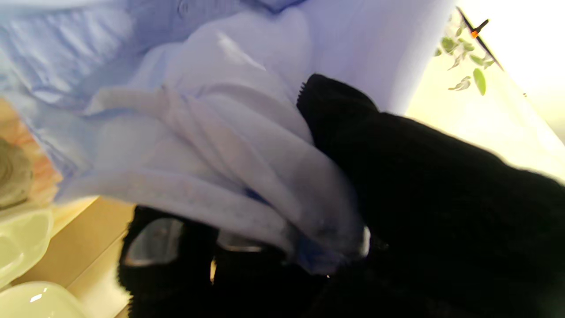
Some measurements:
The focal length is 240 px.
I'm wondering how far pixel (543, 21) is from pixel (71, 260). Use inches.

60.4 inches

Estimate depth: pixel (543, 21). Use inches.

35.1 inches

How far does pixel (542, 60) lie from the point of view of this shot, in inches?

37.4 inches

